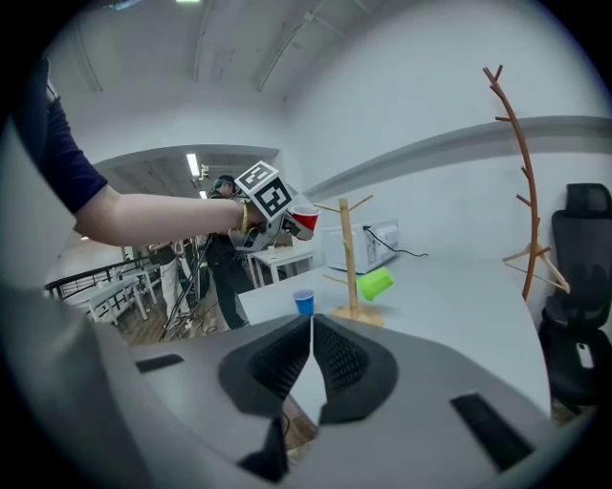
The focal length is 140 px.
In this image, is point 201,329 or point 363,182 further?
point 201,329

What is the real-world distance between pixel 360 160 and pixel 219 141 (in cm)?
155.6

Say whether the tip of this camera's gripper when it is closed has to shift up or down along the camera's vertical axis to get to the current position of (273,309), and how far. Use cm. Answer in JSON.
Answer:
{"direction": "down", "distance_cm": 20.1}

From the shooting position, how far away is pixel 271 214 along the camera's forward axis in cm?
24.8

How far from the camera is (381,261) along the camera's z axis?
747mm

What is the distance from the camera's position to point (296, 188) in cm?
179.4

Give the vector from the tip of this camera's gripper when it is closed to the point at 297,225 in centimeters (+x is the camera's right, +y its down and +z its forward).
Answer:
(-2.2, -8.8, 20.3)

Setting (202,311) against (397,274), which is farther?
(202,311)

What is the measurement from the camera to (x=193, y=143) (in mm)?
1125

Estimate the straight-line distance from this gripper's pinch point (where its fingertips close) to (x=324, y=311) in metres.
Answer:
0.391

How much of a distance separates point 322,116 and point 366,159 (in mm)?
780

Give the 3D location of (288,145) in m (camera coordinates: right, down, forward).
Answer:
(-0.314, -1.311, 1.733)

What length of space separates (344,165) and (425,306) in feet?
3.986

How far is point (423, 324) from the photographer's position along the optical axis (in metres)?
0.289

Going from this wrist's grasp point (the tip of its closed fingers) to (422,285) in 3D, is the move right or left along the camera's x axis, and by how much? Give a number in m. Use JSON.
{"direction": "right", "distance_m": 0.447}

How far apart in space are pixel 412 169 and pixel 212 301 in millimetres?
3273

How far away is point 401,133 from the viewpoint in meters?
0.736

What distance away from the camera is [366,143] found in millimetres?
965

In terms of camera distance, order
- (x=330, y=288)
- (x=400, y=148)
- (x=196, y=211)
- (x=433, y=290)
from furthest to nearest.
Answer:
(x=400, y=148), (x=330, y=288), (x=433, y=290), (x=196, y=211)

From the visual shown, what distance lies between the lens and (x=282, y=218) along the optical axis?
27.5 centimetres

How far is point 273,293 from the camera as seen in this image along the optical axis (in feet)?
2.096

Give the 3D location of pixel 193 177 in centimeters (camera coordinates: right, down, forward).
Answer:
(-316.8, -174.7, 304.7)

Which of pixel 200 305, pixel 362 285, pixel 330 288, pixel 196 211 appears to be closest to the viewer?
pixel 196 211

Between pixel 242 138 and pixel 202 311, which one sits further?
pixel 202 311

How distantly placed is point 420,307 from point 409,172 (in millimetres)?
960

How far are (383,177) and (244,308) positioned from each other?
1294mm

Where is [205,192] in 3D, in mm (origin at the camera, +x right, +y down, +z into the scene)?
(-3760, -1754, 4275)
